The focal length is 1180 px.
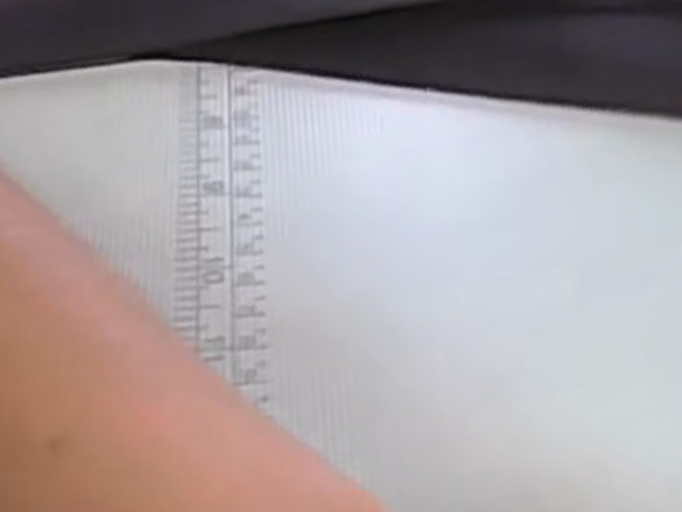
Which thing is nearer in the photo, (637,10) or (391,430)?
(391,430)

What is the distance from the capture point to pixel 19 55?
0.34 meters

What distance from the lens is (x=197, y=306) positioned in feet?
0.94

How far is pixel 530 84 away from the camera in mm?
332

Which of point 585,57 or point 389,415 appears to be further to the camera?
point 585,57

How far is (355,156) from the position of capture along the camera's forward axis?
0.33m

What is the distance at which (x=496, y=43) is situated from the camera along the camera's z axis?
0.34m

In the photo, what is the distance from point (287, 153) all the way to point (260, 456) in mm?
130

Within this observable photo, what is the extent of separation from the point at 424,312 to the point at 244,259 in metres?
0.05

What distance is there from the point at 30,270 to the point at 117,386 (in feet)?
0.11

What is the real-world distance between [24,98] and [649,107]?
176 mm

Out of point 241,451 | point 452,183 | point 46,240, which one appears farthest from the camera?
point 452,183

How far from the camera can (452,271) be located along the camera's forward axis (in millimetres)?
288

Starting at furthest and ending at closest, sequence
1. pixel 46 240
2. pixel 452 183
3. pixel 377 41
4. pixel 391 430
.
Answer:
pixel 377 41, pixel 452 183, pixel 391 430, pixel 46 240

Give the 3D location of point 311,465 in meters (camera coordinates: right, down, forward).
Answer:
(-0.006, 0.039, 0.217)

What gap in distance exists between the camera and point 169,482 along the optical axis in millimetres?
206

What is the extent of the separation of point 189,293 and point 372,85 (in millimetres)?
88

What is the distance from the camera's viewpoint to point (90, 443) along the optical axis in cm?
20.9

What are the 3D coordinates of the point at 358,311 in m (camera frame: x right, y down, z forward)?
(0.004, 0.014, 0.286)

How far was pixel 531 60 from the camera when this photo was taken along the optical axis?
33.6cm

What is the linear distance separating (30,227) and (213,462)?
0.07 metres

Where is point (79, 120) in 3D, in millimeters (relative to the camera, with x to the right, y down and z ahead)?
(-73, -37, 336)

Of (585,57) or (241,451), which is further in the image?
(585,57)
